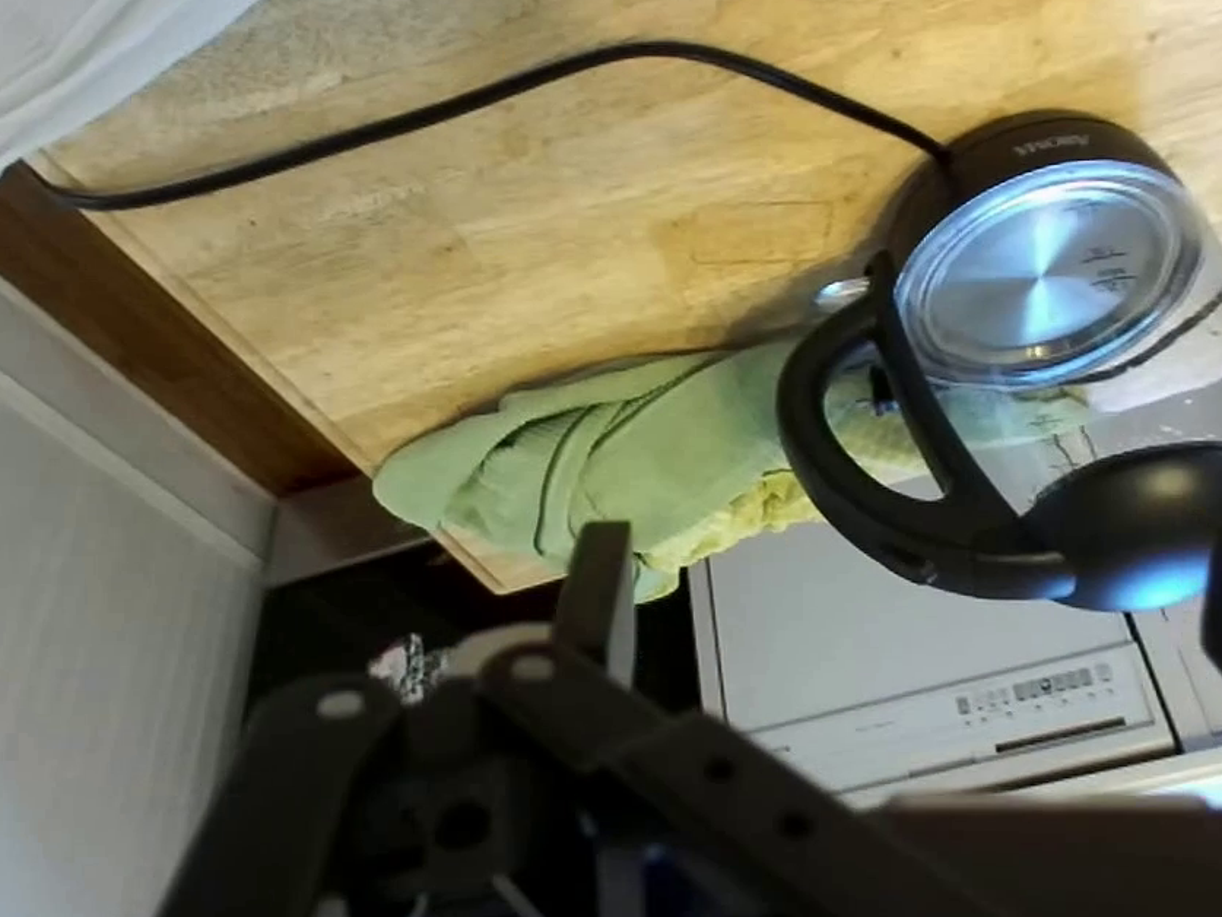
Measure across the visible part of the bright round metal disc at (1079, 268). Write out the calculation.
Real size ≈ 14.7 cm
Opposite edges: (910, 341), (1202, 216)
Size in pixels = √((1202 − 910)² + (341 − 216)²) = 318 px
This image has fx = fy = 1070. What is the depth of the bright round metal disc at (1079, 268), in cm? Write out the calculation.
Depth = focal length × real size ÷ size in pixels = 1070 × 14.7 ÷ 318 = 49.5 cm
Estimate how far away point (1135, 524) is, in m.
0.42
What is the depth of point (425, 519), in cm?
65.7
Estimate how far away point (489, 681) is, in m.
0.11
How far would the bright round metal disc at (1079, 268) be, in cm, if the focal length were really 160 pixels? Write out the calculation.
Depth = focal length × real size ÷ size in pixels = 160 × 14.7 ÷ 318 = 7.4 cm
